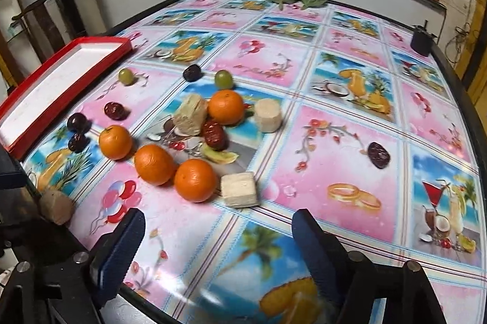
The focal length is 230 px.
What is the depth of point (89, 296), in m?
0.050
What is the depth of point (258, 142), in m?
0.218
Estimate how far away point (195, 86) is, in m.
0.285
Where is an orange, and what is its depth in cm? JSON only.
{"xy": [194, 180], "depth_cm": 16.6}
